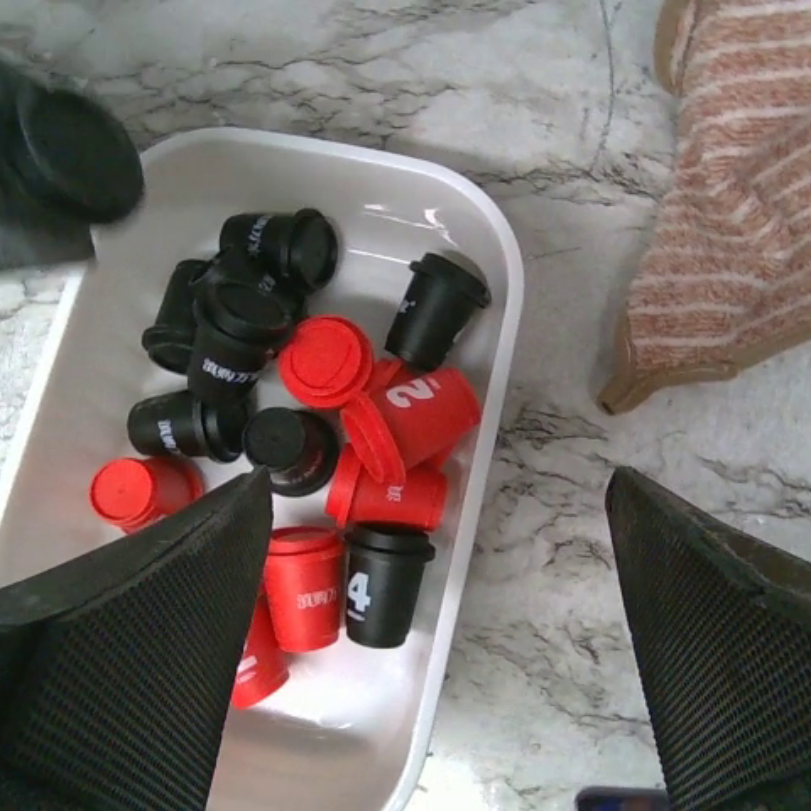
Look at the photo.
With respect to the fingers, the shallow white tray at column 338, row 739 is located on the left.
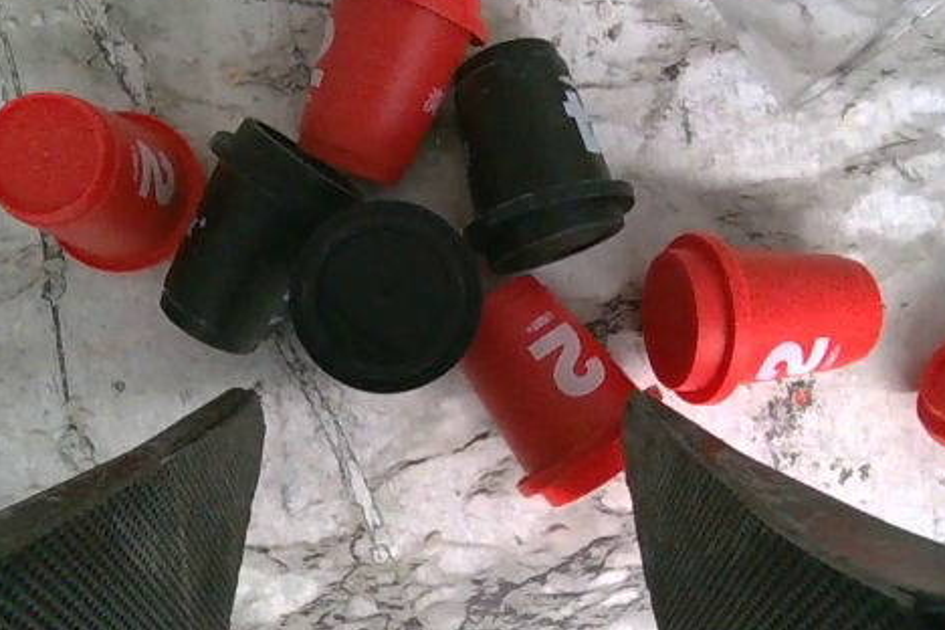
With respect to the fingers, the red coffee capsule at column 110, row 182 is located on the left.
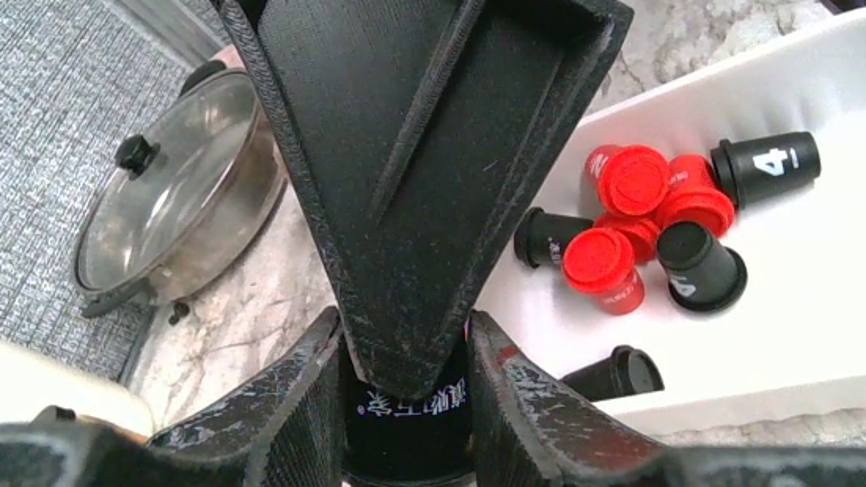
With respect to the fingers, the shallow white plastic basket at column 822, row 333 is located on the right.
